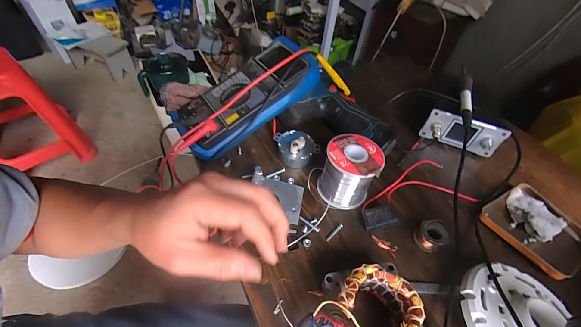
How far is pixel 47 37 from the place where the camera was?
1.794 meters

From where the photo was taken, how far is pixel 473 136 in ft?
1.271

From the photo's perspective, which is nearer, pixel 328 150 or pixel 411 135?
pixel 328 150

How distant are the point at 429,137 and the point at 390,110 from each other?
0.075 meters

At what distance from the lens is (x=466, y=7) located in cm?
96.3

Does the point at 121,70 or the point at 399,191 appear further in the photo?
the point at 121,70

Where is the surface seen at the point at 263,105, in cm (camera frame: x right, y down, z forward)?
(-3.4, -7.2, 32.7)

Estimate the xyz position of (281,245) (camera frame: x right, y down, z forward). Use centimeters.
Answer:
(-0.8, 6.7, 21.3)

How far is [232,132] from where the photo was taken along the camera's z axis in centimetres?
32.2

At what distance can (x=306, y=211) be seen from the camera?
1.025ft

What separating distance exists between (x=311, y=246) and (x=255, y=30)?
165.2 cm

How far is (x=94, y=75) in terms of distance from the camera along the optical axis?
1642 mm

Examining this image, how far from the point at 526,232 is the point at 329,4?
106.5 centimetres

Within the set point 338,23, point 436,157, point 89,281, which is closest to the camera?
point 436,157

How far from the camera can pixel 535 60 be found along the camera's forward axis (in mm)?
913

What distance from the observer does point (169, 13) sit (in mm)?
1945

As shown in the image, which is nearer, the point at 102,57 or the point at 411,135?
the point at 411,135

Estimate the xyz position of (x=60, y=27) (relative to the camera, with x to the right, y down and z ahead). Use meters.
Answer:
(-1.516, -0.898, 1.712)

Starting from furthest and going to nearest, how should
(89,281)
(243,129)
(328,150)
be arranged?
1. (89,281)
2. (243,129)
3. (328,150)

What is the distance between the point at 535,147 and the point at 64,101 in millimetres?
1935

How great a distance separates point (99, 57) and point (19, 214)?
1.881m

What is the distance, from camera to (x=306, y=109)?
0.388 metres

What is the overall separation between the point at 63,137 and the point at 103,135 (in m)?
0.190
